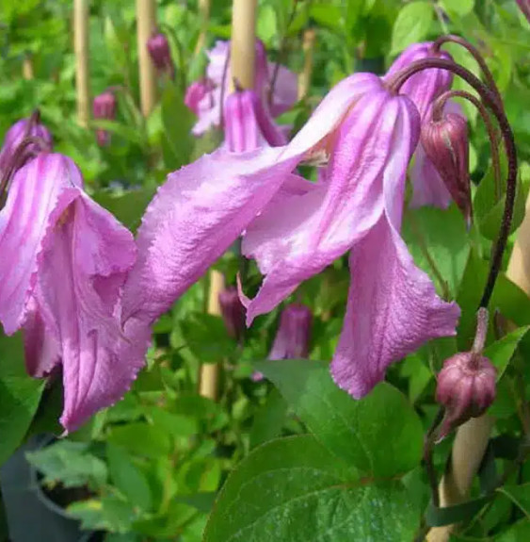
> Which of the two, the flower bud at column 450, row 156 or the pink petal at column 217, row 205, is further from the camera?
The flower bud
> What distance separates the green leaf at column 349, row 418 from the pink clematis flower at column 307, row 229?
~5.6 centimetres
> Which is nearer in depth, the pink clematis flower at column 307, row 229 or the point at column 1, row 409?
The pink clematis flower at column 307, row 229
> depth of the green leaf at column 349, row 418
~24.1 centimetres
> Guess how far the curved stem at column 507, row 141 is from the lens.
~21.1 centimetres
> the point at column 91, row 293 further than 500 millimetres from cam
No
